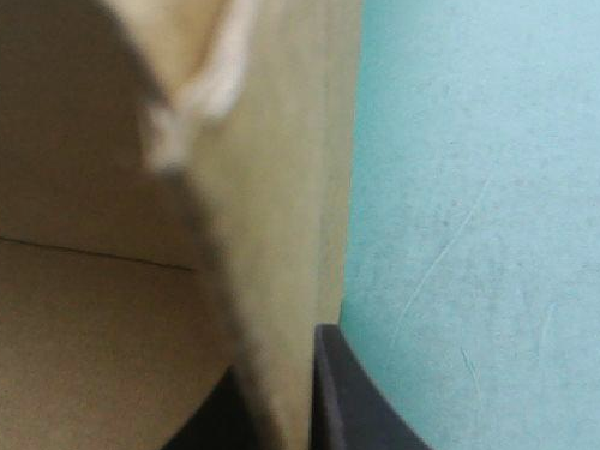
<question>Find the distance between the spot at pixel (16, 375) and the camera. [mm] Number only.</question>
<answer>206</answer>
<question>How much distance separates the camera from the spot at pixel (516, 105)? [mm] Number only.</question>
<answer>246</answer>
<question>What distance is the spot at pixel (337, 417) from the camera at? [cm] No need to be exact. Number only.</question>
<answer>9</answer>
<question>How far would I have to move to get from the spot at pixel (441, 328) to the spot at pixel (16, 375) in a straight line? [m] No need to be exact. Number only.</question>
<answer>0.15</answer>
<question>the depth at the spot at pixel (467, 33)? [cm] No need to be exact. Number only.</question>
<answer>27</answer>
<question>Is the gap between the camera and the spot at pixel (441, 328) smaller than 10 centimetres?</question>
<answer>No.</answer>
